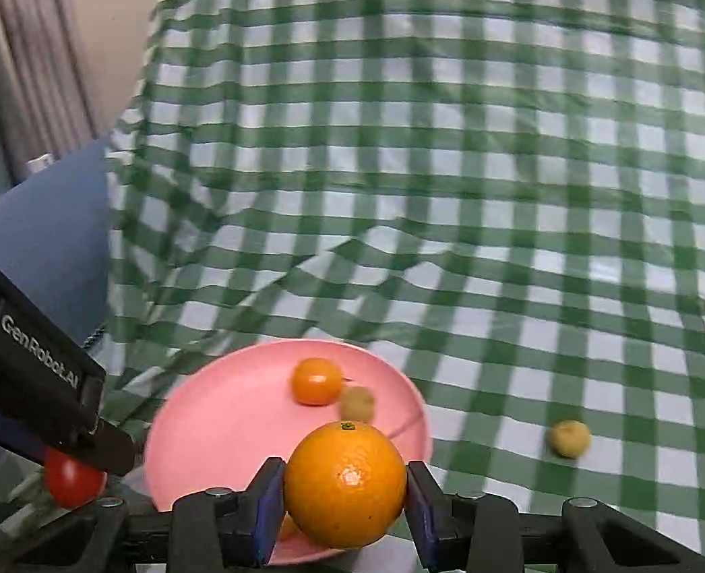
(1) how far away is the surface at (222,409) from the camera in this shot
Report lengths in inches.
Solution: Approximately 14.8 in.
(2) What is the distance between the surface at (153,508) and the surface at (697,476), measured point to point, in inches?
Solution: Just about 15.3 in.
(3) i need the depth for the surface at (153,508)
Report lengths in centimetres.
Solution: About 30.6 cm.
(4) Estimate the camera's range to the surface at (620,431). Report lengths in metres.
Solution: About 0.324 m.
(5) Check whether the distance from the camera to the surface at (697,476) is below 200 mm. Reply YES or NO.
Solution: NO
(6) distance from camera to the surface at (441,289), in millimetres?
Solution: Its depth is about 484 mm.
